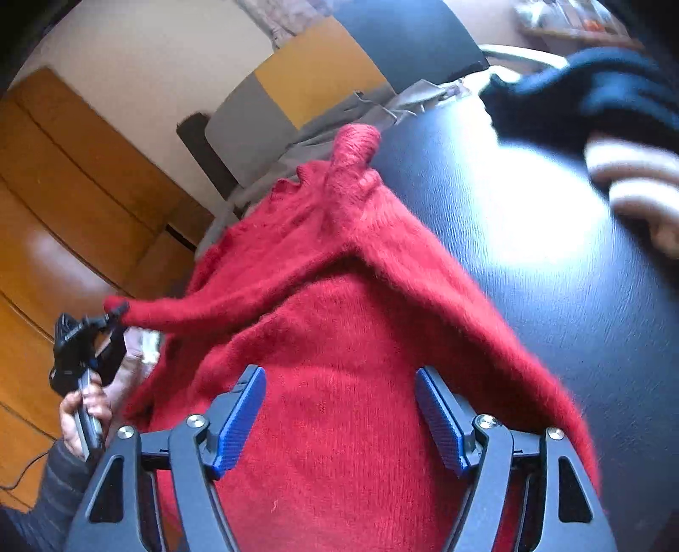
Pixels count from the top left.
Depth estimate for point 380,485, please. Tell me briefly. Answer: Its depth is about 10.0 cm.
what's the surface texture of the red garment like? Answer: fuzzy, fine ribbed knit
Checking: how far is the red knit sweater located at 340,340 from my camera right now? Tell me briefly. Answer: 16.2 cm.
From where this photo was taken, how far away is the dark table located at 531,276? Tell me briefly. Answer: That's 12.4 cm.
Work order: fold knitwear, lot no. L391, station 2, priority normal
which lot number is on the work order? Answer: The lot number is L391.
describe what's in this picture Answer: A red knit garment lies on a dark tabletop between blue-padded gripper jaws, while a hand at the left uses another gripper to hold out part of it.
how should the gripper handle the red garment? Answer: Pinch the fabric gently and move it slowly so the knit doesn't snag or stretch.
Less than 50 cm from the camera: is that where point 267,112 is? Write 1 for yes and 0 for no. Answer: 0
